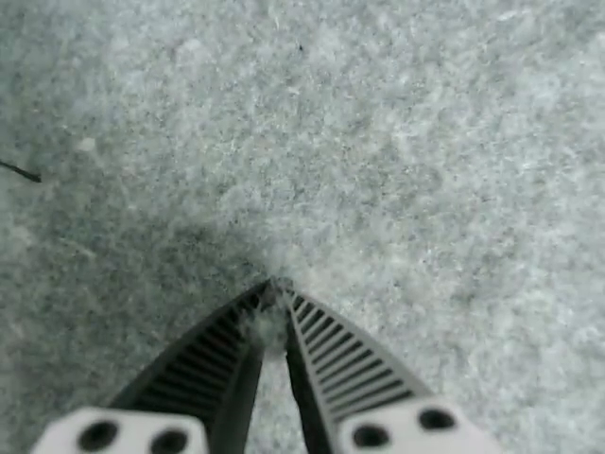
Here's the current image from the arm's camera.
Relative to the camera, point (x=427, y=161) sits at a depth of 13.4 cm.
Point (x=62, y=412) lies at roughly 12.9 cm from the camera.
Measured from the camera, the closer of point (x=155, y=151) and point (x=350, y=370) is point (x=350, y=370).
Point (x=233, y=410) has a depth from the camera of 8.7 cm.
